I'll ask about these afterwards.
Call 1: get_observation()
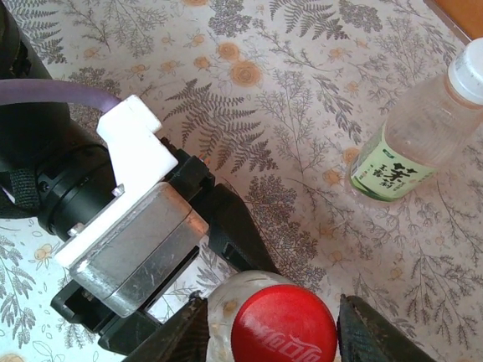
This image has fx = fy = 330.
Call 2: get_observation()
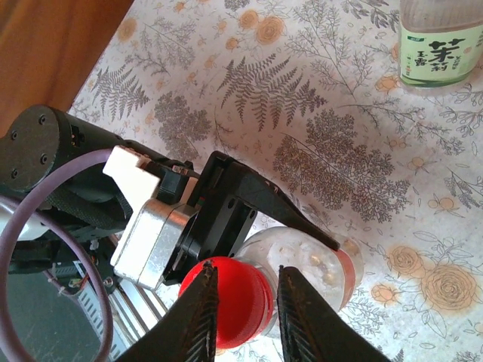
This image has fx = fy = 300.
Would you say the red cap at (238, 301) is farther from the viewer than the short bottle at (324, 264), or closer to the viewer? closer
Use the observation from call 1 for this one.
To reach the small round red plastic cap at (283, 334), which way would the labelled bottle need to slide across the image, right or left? left
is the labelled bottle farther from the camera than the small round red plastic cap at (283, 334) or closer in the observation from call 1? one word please farther
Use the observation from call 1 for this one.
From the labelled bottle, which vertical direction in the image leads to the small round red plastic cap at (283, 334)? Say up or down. down
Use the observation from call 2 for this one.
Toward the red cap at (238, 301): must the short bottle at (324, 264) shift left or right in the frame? left
